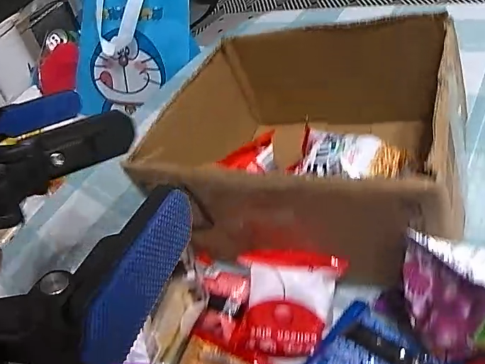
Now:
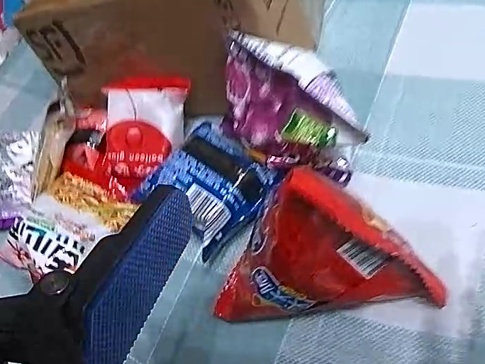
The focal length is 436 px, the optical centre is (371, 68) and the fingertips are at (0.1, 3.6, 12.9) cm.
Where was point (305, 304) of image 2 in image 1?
out of view
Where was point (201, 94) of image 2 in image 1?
[354, 271]
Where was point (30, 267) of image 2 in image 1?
out of view
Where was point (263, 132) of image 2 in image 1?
[451, 334]
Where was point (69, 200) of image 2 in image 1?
out of view
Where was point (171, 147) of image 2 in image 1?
[325, 327]
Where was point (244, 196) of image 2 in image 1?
out of view
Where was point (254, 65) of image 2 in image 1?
[439, 268]
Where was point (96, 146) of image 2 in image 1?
[232, 315]
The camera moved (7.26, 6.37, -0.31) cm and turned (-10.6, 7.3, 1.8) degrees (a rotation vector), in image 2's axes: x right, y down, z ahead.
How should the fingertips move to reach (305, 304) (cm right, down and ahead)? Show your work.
In image 1: out of view, so can't triangulate
Depth ≈ 17.1 cm
Right of the camera ≈ -2.9 cm
Down from the camera ≈ 10.4 cm
From the fingertips = (right, down, depth) - fingertips = (-2.9, 10.4, 17.1) - (0.1, 3.6, 12.9) = (-3.0, 6.8, 4.2) cm
Would closing now pinch that exact spot? no
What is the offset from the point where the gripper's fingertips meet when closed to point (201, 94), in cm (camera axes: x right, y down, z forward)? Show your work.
In image 1: (354, 271)
Lens distortion: too large to triangulate
Depth ≈ 27.6 cm
Right of the camera ≈ -11.4 cm
Down from the camera ≈ 1.7 cm
From the fingertips = (right, down, depth) - fingertips = (-11.4, 1.7, 27.6) - (0.1, 3.6, 12.9) = (-11.5, -1.9, 14.7) cm
Would closing now pinch that exact spot? no
